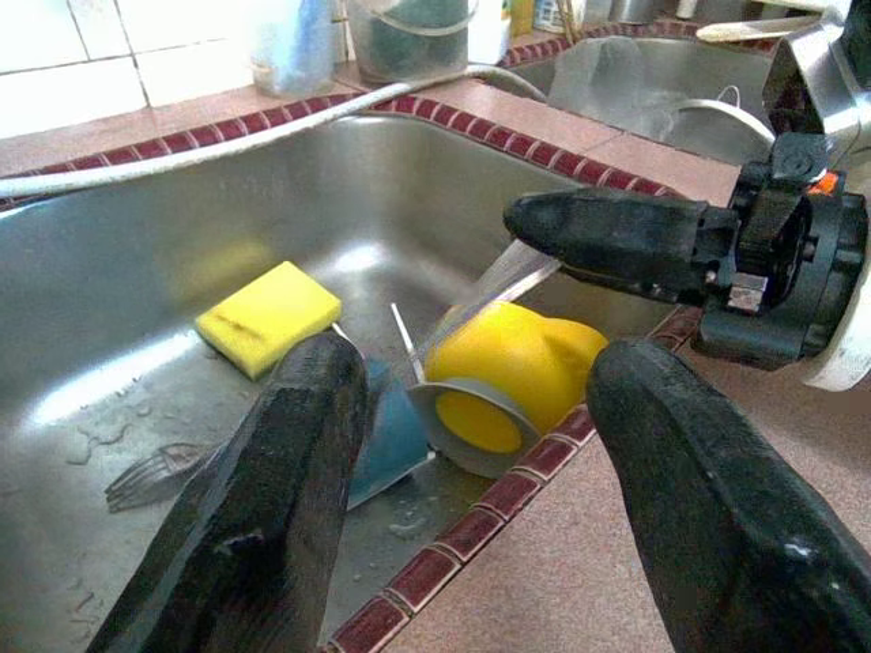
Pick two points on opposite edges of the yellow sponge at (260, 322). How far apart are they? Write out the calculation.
Actual size ≈ 9.3 cm
Opposite edges: (221, 351), (316, 283)
Size in the image = √((316 - 221)² + (351 - 283)²) = 117 px
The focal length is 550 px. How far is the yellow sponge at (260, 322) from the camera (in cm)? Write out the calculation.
Distance = focal length · actual size / size in the image = 550 · 9.3 / 117 = 43.7 cm
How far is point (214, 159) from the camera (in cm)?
37.3
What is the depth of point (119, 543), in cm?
31.7
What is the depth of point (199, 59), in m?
0.420
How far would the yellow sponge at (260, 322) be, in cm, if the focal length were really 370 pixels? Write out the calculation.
Distance = focal length · actual size / size in the image = 370 · 9.3 / 117 = 29.4 cm
